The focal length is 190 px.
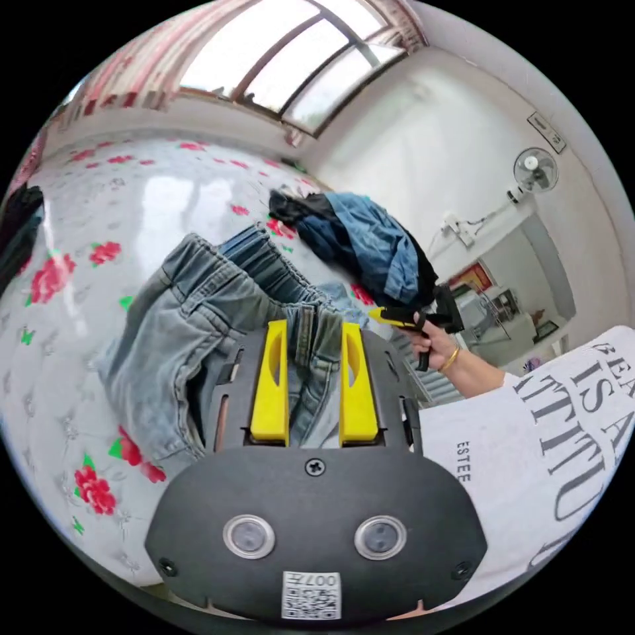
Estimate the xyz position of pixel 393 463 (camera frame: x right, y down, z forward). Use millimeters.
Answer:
(24, 45, 47)

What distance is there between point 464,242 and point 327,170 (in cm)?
227.1

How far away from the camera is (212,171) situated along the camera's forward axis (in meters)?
0.894

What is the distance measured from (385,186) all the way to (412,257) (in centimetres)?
188.4

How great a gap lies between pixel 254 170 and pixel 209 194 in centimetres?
92.2

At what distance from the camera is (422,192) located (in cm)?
178.0

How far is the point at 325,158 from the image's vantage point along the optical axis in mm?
2246

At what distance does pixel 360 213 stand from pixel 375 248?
0.900ft

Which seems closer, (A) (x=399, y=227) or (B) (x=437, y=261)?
(A) (x=399, y=227)

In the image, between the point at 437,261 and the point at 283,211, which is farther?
the point at 437,261

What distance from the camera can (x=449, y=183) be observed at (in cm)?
153.5

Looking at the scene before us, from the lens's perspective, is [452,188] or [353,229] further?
[452,188]

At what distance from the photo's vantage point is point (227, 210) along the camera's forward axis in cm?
75.3

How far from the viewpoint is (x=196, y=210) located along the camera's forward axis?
0.622 m

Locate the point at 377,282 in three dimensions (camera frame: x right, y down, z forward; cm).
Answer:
(33.2, -23.8, 103.3)

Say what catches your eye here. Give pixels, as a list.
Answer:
- flowered bed cover (131, 199)

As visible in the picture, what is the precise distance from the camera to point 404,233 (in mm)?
997

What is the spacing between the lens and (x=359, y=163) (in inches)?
80.49
